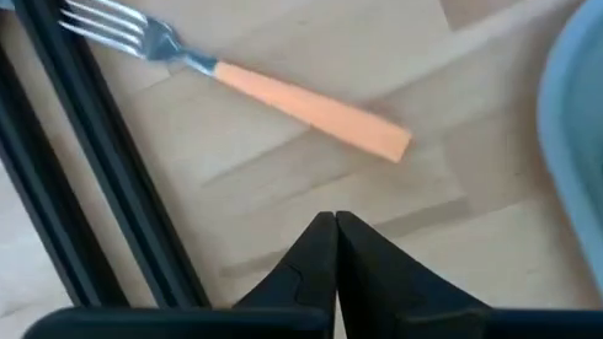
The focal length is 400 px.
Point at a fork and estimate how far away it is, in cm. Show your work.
Location: (108, 22)
Endpoints: (67, 5), (408, 144)
Span in the image = √((408 − 67)² + (144 − 5)²) = 368 px
Physical span ≈ 21.2 cm
Distance from the camera = focal length × physical span / span in the image = 400 × 21.2 / 368 = 23.0 cm
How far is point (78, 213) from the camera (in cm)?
25.1
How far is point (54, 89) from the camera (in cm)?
22.4
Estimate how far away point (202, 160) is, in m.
0.234
